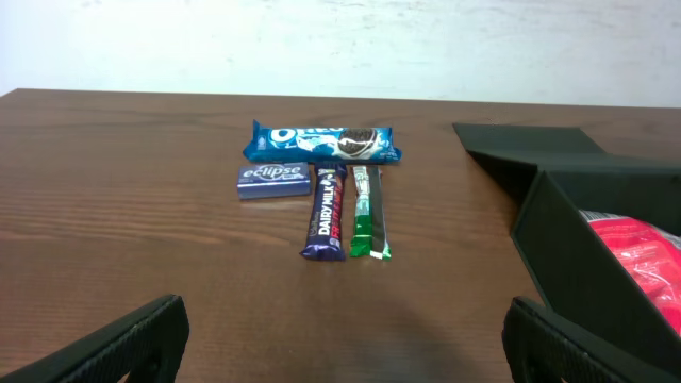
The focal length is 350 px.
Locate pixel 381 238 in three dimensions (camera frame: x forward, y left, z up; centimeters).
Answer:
(32.7, -3.6, -4.4)

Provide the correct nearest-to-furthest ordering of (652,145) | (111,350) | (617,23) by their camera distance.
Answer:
(111,350) → (652,145) → (617,23)

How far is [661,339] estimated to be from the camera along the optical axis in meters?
0.183

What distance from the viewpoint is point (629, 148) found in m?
0.502

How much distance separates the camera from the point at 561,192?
274 mm

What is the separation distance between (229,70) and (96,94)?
23.6cm

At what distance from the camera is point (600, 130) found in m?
0.543

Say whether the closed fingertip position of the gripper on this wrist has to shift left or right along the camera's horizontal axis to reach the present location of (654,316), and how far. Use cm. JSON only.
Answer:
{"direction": "right", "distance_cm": 17.2}

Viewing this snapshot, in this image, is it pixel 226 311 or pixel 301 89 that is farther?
pixel 301 89

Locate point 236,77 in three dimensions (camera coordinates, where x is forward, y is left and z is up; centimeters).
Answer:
(61.8, 19.1, 20.7)

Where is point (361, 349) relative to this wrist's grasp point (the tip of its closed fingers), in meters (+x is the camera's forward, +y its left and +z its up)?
(0.157, -0.014, -0.081)

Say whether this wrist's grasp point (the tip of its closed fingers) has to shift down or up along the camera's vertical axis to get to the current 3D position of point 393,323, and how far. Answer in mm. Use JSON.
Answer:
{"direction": "down", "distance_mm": 69}

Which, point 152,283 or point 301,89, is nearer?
point 152,283

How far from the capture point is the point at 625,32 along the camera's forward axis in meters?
0.567

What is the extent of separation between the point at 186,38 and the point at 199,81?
0.238 ft

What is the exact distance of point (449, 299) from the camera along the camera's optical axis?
28.8 centimetres

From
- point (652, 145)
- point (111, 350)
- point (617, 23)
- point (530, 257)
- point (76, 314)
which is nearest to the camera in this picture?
point (111, 350)

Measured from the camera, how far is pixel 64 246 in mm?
322

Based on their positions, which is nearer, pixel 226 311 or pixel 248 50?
pixel 226 311

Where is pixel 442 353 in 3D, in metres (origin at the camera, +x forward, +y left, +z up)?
(0.251, -0.072, -0.118)

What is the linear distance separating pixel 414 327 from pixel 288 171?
20.7 cm

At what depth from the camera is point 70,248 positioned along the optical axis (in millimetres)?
321

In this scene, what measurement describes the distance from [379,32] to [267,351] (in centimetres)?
51.4

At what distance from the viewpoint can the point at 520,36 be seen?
0.573 meters

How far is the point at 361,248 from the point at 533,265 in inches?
6.05

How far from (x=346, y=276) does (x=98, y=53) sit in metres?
0.605

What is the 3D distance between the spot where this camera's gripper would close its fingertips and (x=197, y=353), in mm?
201
